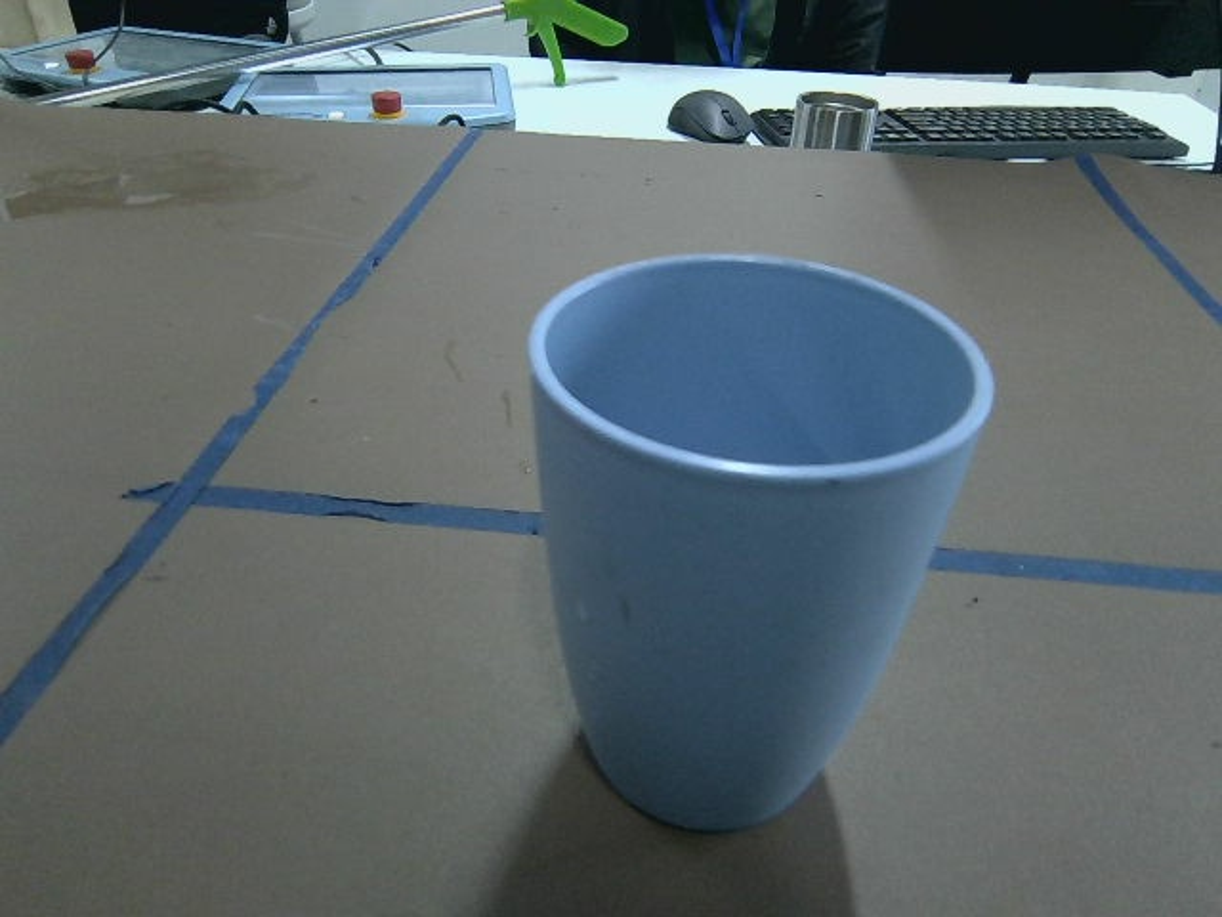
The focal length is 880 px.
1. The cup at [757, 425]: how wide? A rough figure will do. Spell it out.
Three inches.
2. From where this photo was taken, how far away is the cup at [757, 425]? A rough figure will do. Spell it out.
Eight inches.
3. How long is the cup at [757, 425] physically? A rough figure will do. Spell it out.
Five inches.
